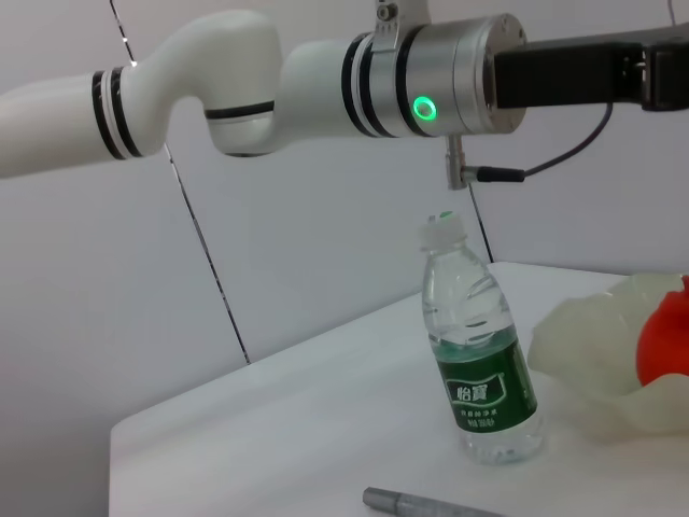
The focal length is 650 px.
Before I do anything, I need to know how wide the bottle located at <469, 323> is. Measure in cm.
6 cm

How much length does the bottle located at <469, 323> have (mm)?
175 mm

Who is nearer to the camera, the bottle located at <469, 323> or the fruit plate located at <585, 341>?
the bottle

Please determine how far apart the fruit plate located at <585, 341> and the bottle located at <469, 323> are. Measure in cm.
15 cm

